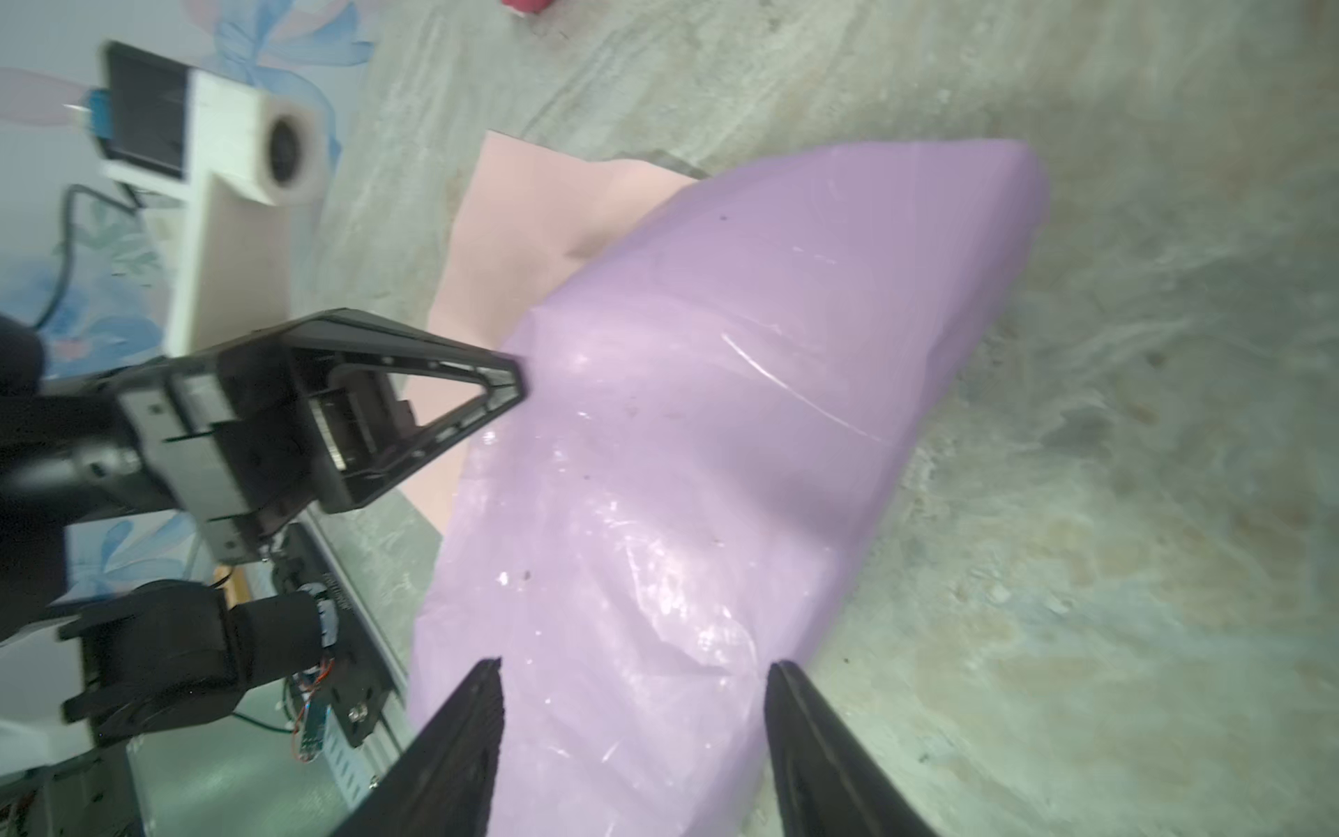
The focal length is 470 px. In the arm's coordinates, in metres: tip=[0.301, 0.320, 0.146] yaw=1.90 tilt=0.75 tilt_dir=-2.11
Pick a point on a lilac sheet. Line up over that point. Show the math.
Lilac sheet: at (741, 358)
Going straight down, the gripper lands at: (727, 607)
Offset right in the picture ≈ 0.007 m
Offset up in the picture ≈ 0.072 m
Picture right, in the arm's axes = (cos(yaw), sin(yaw)) = (cos(1.90), sin(1.90)) = (-0.323, 0.946)
Picture up, in the arm's axes = (-sin(yaw), cos(yaw)) = (-0.946, -0.323)
Move = offset right × picture right + offset up × picture up = 0.007 × (-0.323, 0.946) + 0.072 × (-0.946, -0.323) = (-0.070, -0.017) m
Target = tip + move = (0.301, 0.320) + (-0.070, -0.017) = (0.231, 0.303) m
Distance to move = √((-0.070)² + (-0.017)²) = 0.072 m
Lined up already (within 0.02 m)? 0.072 ≥ 0.02, so no
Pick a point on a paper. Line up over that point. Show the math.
Paper: at (546, 207)
Going straight down, the gripper lands at: (727, 607)
Offset right in the picture ≈ -0.150 m
Offset up in the picture ≈ 0.196 m
Picture right, in the arm's axes = (cos(yaw), sin(yaw)) = (cos(1.90), sin(1.90)) = (-0.323, 0.946)
Picture up, in the arm's axes = (-sin(yaw), cos(yaw)) = (-0.946, -0.323)
Move = offset right × picture right + offset up × picture up = -0.150 × (-0.323, 0.946) + 0.196 × (-0.946, -0.323) = (-0.137, -0.205) m
Target = tip + move = (0.301, 0.320) + (-0.137, -0.205) = (0.164, 0.115) m
Distance to move = √((-0.137)² + (-0.205)²) = 0.247 m
Lined up already (within 0.02 m)? 0.247 ≥ 0.02, so no
